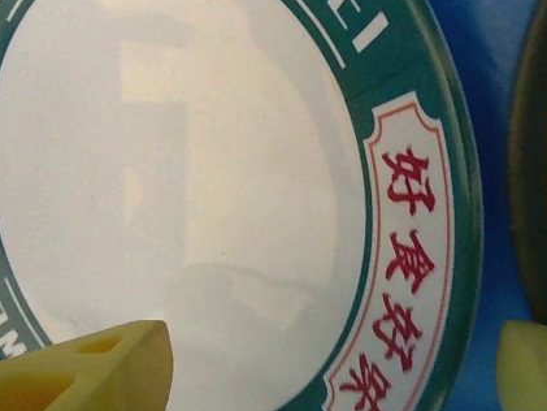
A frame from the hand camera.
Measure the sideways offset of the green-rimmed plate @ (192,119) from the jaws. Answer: 34 mm left
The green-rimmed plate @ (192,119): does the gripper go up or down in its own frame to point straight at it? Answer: Up
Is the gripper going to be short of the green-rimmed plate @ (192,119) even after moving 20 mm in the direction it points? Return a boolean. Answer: True
